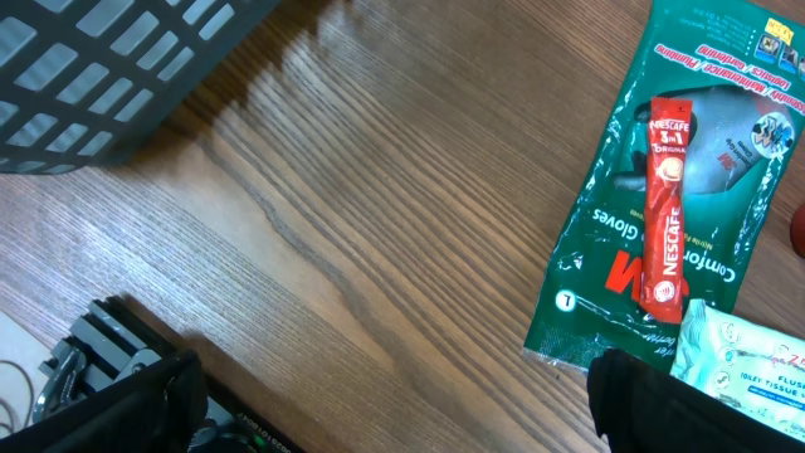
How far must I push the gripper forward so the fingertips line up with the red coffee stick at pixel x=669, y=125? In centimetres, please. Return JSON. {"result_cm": 21.4}
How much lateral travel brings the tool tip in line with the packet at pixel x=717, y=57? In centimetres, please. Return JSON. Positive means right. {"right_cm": 22.3}
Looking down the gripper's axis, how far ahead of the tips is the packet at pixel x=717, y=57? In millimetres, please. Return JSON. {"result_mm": 240}
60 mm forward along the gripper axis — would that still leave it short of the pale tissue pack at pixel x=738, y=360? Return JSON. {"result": true}
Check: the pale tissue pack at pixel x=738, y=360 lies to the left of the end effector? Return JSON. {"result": false}
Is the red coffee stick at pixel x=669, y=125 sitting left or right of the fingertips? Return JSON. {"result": "right"}
